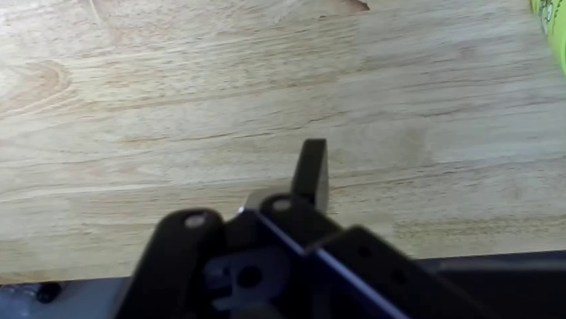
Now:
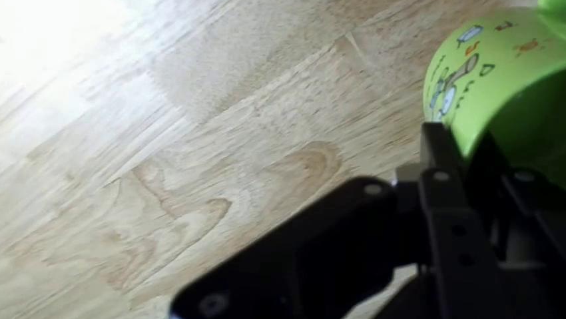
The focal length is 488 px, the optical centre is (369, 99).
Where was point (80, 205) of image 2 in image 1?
out of view
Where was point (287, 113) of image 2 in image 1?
[32, 32]
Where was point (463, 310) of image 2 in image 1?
on the gripper
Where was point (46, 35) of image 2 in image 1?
out of view
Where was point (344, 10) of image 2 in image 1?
out of view
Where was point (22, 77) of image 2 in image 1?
out of view
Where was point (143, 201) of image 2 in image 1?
out of view
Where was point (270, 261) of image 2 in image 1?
on the gripper
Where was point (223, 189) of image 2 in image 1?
out of view
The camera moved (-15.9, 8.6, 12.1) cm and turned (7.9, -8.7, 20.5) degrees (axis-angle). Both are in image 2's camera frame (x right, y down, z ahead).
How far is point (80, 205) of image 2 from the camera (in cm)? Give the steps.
Match in image 1: out of view, so can't triangulate
Estimated depth: about 38.0 cm
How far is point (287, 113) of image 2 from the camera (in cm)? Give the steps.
Match in image 1: (32, 32)
Lens distortion: small
Without the rotation = (32, 32) rotated by (-7.9, 8.7, -20.5) degrees = (138, 201)
Shift in x = 138 - 287 = -149 px
Pixels from centre = 138 - 369 = -231 px
Depth = (focal length * move right - pixels from centre * move ahead) / shift = (488 * (-15.9) - (-231) * 12.1) / (-149) = (-7759.2 - (-2795.1)) / (-149) = -4964.1 / (-149) = 33.3 cm
